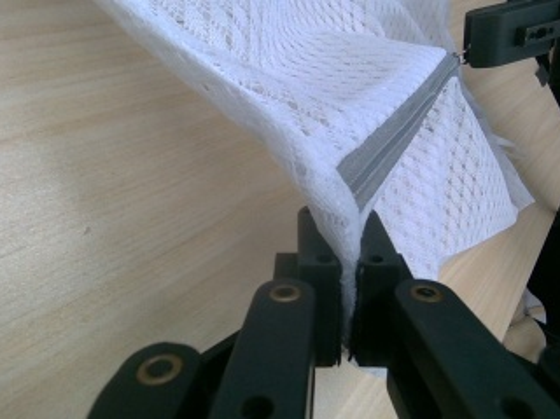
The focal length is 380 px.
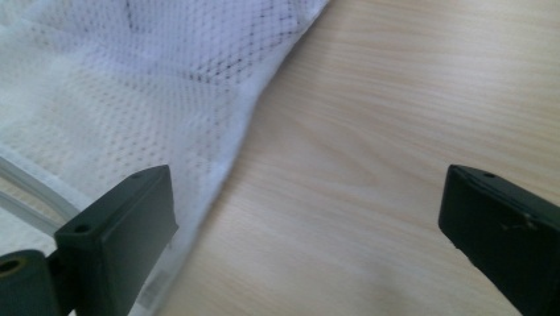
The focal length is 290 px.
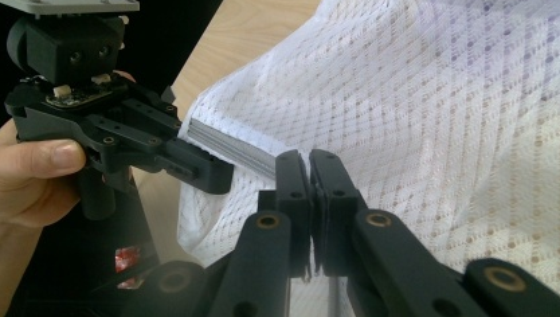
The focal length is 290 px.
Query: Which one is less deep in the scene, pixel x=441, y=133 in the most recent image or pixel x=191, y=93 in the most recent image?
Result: Pixel x=441, y=133 in the most recent image.
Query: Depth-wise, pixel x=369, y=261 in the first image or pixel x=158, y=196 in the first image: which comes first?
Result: Pixel x=369, y=261 in the first image.
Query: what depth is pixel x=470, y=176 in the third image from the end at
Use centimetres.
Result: 20.4 centimetres.
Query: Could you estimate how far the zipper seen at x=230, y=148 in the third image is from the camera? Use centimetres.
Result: 13.2 centimetres.
